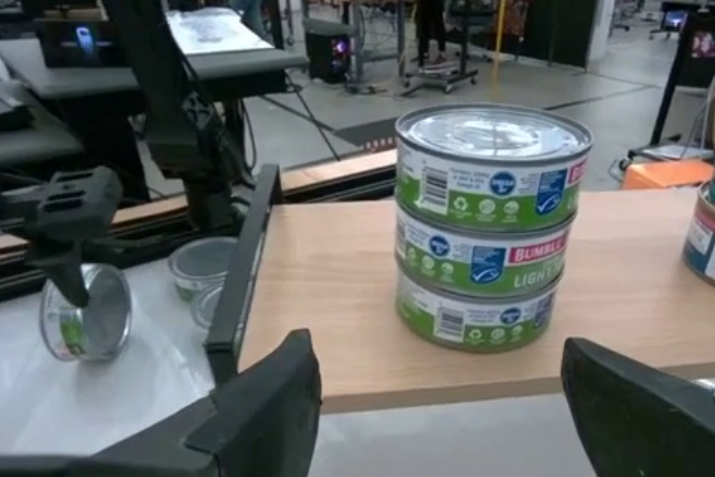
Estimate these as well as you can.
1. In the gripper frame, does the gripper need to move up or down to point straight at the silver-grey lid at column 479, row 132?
up
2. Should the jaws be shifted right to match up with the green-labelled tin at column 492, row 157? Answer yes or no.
yes
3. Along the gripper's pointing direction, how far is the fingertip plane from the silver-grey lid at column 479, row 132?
about 12.6 centimetres
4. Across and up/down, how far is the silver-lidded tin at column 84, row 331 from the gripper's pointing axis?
left 27.7 centimetres, then down 13.2 centimetres
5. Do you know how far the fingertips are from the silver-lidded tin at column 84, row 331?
about 40.3 centimetres
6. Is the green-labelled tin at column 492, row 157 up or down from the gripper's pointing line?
up
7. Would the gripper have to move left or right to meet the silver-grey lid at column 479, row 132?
right
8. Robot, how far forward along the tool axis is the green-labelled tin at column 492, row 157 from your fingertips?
about 9.2 centimetres
